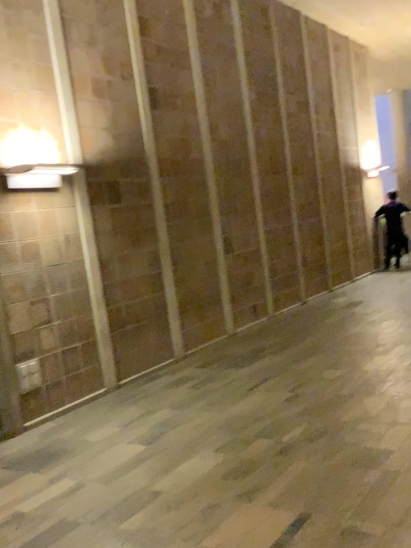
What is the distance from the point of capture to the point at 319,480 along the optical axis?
3386 mm

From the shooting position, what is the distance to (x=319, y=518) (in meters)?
2.97

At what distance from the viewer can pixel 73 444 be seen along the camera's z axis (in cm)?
451

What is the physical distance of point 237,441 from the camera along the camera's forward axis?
13.7 ft

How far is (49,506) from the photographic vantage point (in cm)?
348

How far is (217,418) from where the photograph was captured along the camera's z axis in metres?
4.75

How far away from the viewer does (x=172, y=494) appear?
3443 mm

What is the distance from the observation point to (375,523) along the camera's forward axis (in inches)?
112
